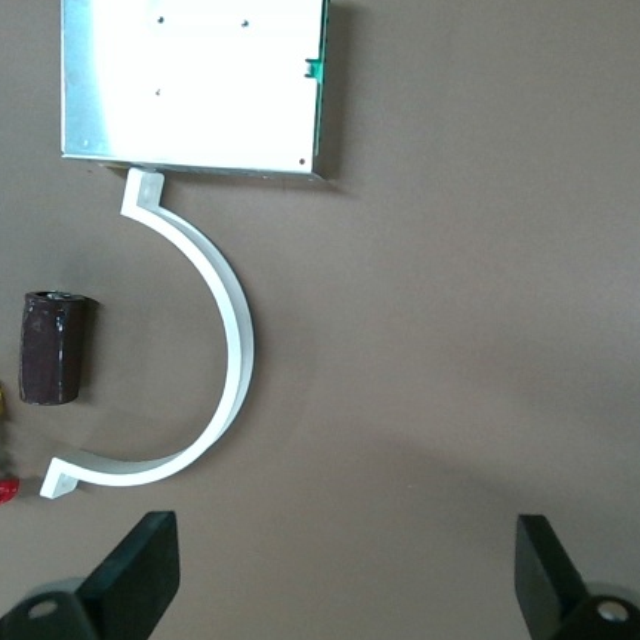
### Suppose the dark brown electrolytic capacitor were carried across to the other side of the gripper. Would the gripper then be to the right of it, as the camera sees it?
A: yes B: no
B: no

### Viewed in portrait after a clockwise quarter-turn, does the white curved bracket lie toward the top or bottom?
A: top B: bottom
A: top

